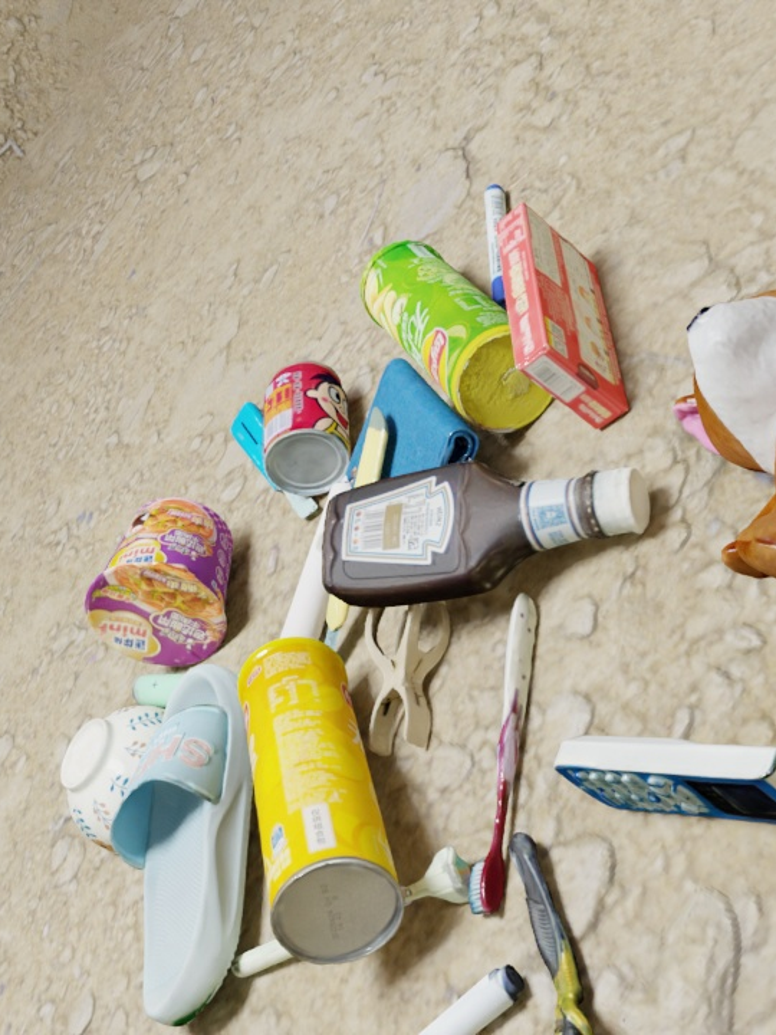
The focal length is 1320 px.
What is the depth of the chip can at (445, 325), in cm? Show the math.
Edges: (381, 249), (533, 422)
Actual size across the line of sight ≈ 16.1 cm
Apparent size = √((533 - 381)² + (422 - 249)²) = 230 px
Depth = focal length × actual size / apparent size = 1320 × 16.1 / 230 = 92.4 cm
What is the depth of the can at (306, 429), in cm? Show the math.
Edges: (305, 362), (309, 497)
Actual size across the line of sight ≈ 10.5 cm
Apparent size = √((309 - 305)² + (497 - 362)²) = 135 px
Depth = focal length × actual size / apparent size = 1320 × 10.5 / 135 = 102.7 cm
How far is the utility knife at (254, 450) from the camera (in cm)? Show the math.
Edges: (238, 411), (307, 520)
Actual size across the line of sight ≈ 10.6 cm
Apparent size = √((307 - 238)² + (520 - 411)²) = 129 px
Depth = focal length × actual size / apparent size = 1320 × 10.6 / 129 = 108.5 cm
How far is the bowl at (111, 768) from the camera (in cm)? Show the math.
Edges: (140, 705), (88, 839)
Actual size across the line of sight ≈ 10.7 cm
Apparent size = √((140 - 88)² + (839 - 705)²) = 144 px
Depth = focal length × actual size / apparent size = 1320 × 10.7 / 144 = 98.1 cm
